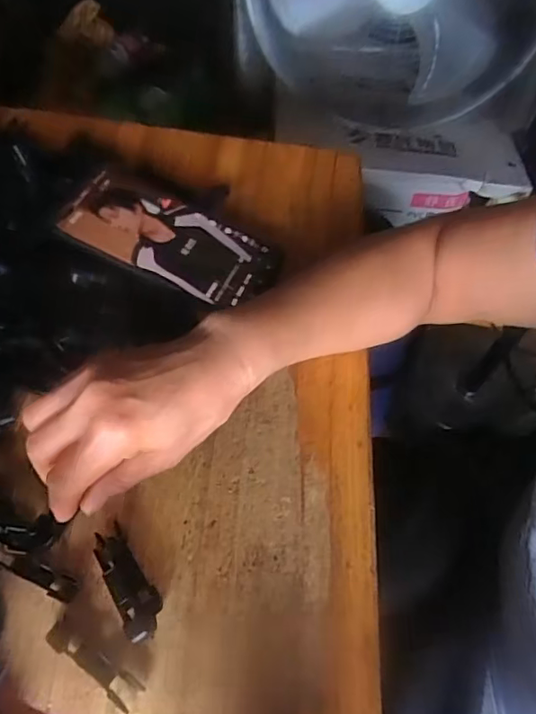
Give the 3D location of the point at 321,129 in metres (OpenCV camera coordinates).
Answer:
(0.089, -0.378, 0.904)

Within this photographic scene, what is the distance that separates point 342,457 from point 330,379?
5.7 centimetres

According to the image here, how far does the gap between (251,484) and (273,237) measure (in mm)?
201

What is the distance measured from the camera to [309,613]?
0.295 m

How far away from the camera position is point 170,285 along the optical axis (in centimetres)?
38.9

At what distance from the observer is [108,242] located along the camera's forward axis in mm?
395

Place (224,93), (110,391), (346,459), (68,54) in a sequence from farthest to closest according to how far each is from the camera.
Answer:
(68,54) → (224,93) → (346,459) → (110,391)

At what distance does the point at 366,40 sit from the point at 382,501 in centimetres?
81.2

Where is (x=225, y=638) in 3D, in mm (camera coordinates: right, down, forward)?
(-23, 148, 287)

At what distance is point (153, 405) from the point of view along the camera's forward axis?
269 millimetres

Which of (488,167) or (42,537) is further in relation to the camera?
(488,167)

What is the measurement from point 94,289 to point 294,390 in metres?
0.155

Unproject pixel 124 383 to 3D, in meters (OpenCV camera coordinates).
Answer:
(-0.072, 0.013, 0.273)

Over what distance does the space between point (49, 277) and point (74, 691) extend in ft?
0.805

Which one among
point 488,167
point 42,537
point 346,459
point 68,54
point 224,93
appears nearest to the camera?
point 42,537

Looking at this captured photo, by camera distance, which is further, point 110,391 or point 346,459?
point 346,459

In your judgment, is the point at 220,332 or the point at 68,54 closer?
the point at 220,332

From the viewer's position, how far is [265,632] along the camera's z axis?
0.290m

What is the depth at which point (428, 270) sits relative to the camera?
1.175ft

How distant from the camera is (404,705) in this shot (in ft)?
1.314

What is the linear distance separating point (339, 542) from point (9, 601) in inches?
7.13

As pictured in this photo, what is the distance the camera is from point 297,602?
29.8cm

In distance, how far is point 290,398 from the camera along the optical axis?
0.364m
